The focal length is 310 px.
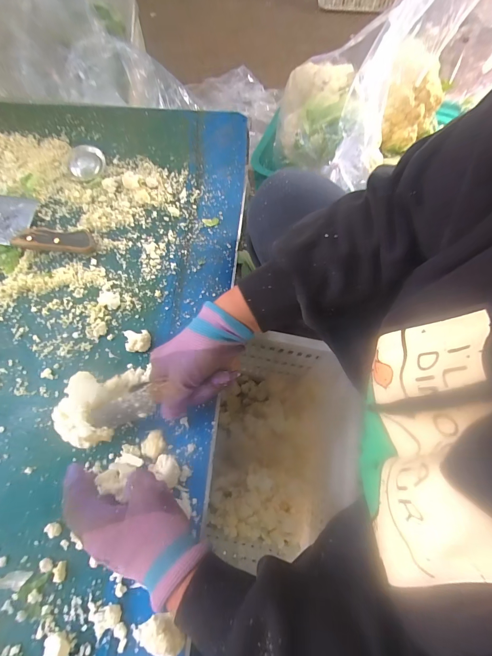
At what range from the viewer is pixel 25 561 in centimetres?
31.8

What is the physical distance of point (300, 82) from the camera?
0.585 meters

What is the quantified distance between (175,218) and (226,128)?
151mm

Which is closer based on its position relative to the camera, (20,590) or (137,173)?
(20,590)

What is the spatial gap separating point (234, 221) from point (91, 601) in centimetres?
47.0

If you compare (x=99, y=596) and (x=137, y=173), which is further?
(x=137, y=173)

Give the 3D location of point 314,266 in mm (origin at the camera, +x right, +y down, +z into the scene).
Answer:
(64, -57, 289)

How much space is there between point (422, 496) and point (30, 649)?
377 mm

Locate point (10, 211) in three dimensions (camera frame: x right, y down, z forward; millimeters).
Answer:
(-336, -166, 446)

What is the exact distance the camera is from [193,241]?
43.9 centimetres

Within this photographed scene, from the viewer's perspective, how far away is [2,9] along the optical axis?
79.5 centimetres

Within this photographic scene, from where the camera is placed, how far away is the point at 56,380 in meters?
0.374

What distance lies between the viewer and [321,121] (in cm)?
49.9

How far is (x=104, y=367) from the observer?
38.2 cm

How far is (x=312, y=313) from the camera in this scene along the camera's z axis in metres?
0.316

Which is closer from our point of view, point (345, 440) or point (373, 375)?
point (373, 375)

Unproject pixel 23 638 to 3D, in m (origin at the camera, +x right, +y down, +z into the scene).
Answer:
(-0.208, 0.290, 0.292)

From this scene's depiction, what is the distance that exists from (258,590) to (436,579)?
12.7cm

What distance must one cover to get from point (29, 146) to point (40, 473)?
48.0 centimetres

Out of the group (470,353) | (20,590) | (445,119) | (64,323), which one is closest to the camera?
(470,353)

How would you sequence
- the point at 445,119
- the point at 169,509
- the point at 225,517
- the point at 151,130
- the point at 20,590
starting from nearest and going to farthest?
the point at 169,509, the point at 20,590, the point at 151,130, the point at 225,517, the point at 445,119

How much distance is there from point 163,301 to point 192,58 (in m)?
1.566

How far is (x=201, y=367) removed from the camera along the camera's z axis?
11.75 inches
